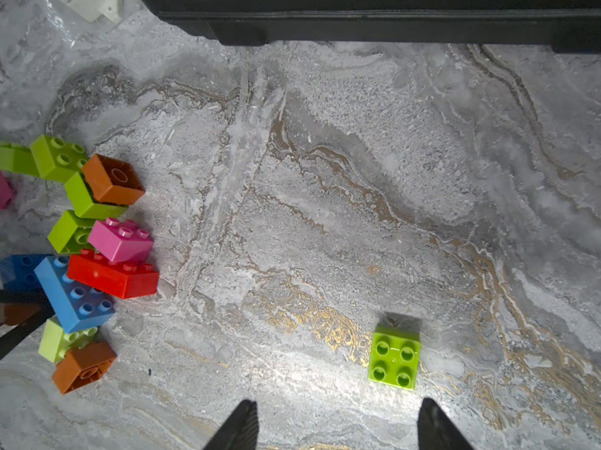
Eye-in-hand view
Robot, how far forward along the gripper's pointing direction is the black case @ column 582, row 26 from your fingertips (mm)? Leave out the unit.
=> 126
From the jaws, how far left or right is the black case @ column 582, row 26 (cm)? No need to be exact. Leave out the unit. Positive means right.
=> 13
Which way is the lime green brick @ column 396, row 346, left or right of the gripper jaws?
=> right
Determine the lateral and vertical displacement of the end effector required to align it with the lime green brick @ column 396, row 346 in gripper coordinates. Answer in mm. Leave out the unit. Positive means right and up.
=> 37, -50
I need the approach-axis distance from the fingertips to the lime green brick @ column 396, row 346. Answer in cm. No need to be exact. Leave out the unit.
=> 8
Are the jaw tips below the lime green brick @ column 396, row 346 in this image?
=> yes
